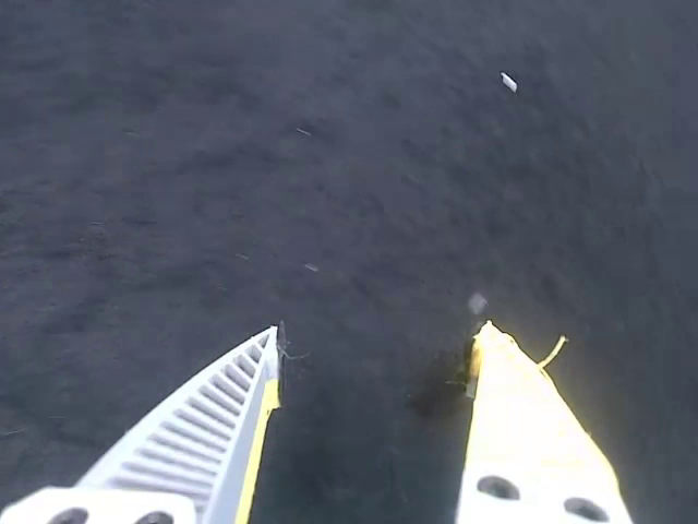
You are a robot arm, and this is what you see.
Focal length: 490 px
The camera sees pixel <338, 277> at a depth of 19.6 centimeters.
In the depth comparison of pixel <84, 87> and pixel <189, 417>, the closer one is pixel <189, 417>.
The range offset of pixel <384, 213> beyond pixel <137, 350> is 2.8 centimeters.
Pixel <653, 265> is at a depth of 23.7 centimeters.
Seen from the camera, pixel <143, 72> lies at a depth of 18.5 centimeters.
distance from pixel <137, 350> to pixel <189, 417> is roughly 8.9 centimeters
